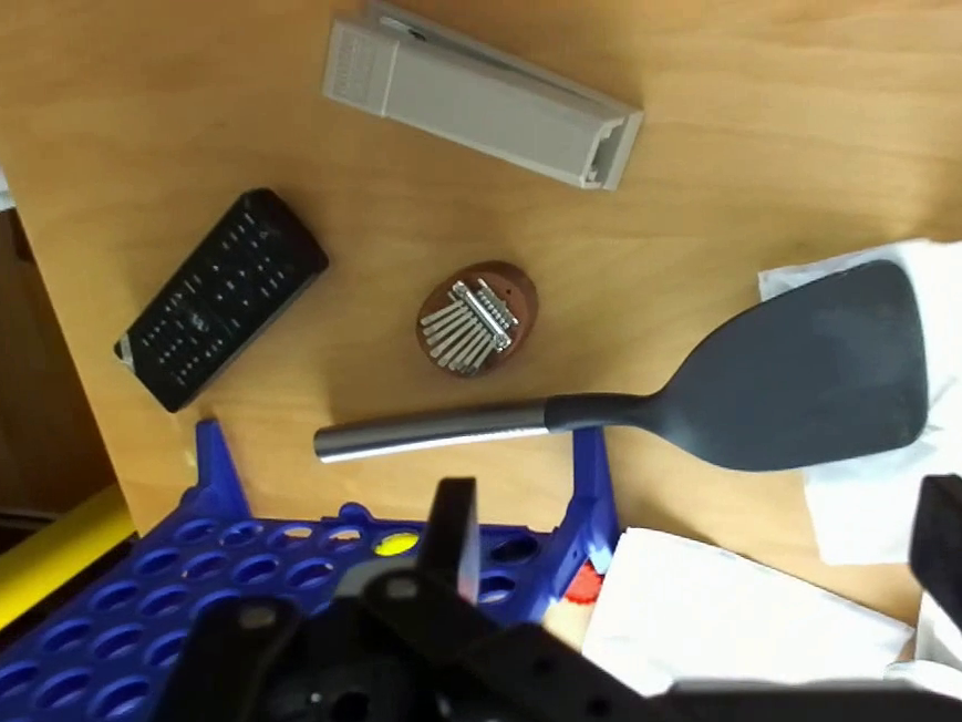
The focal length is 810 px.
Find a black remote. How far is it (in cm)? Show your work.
Location: (258, 261)
Opposite edges: (183, 264), (256, 336)
Apparent size = √((256 - 183)² + (336 - 264)²) = 103 px
Actual size ≈ 5.6 cm
Distance = focal length · actual size / apparent size = 810 · 5.6 / 103 = 44.0 cm
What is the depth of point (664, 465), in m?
0.447
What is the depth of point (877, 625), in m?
0.438
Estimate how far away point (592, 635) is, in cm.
50.4
